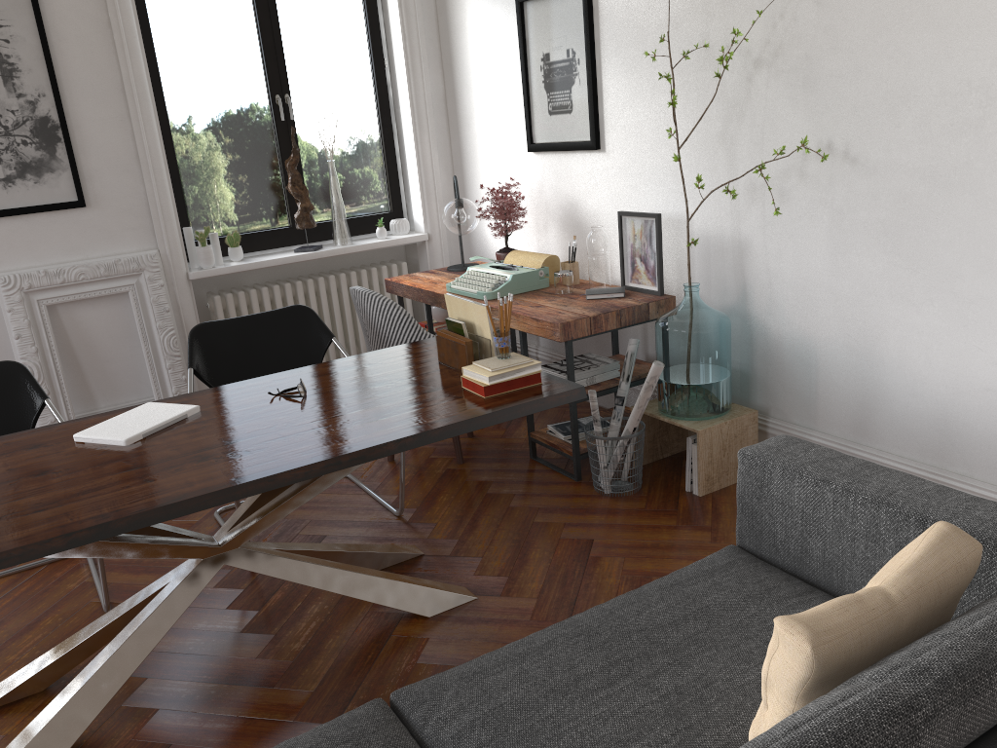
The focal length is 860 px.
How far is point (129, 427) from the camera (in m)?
2.768
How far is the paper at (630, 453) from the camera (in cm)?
378.4
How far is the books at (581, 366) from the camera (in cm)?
396.8
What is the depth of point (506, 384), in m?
2.806
